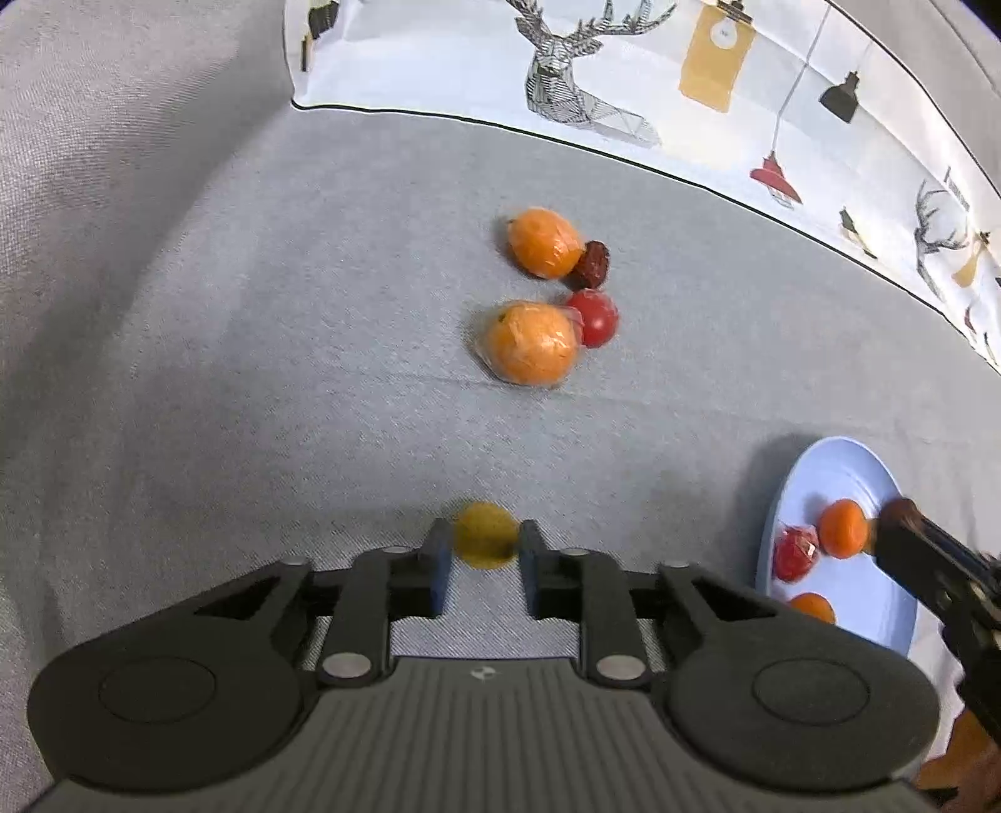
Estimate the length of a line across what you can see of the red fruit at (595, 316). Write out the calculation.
Actual size ≈ 2.9 cm
Endpoints: (584, 289), (606, 343)
Size in pixels = √((606 − 584)² + (343 − 289)²) = 58 px
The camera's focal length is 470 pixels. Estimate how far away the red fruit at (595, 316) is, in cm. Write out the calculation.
Distance from the camera = focal length × actual size ÷ size in pixels = 470 × 2.9 ÷ 58 = 23.5 cm
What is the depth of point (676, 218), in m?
0.304
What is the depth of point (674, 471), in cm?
23.0
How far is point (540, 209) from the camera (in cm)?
23.1
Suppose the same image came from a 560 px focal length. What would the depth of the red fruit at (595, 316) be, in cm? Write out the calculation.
Distance from the camera = focal length × actual size ÷ size in pixels = 560 × 2.9 ÷ 58 = 28.0 cm
